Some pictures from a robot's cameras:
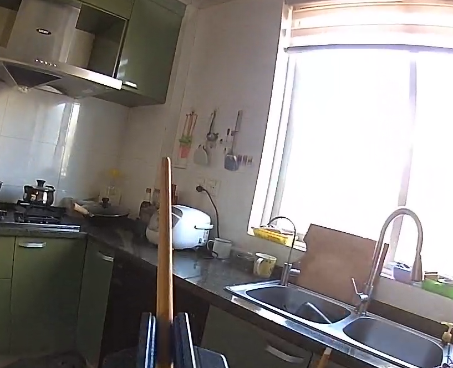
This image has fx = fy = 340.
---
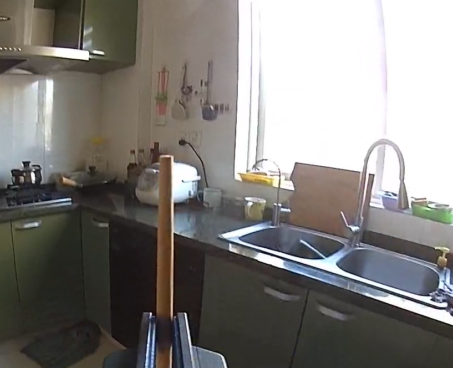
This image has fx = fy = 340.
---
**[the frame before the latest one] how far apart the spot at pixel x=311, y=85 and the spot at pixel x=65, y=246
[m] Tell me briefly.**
Around 1.54 m.

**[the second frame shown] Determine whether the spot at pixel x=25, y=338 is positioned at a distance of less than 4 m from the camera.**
yes

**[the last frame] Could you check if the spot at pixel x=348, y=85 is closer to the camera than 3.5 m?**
yes

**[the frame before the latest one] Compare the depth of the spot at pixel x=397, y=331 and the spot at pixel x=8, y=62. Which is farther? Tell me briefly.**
The spot at pixel x=8, y=62 sits farther back.

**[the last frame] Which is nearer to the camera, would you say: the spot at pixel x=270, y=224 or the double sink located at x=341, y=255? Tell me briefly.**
The double sink located at x=341, y=255 is closest.

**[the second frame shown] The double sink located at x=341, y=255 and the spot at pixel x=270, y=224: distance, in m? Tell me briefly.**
Estimated: 0.41 m.

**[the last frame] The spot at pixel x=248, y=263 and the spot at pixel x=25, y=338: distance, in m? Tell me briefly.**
It's about 1.39 m.

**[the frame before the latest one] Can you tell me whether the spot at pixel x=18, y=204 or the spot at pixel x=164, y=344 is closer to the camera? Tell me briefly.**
The spot at pixel x=164, y=344, it seems.

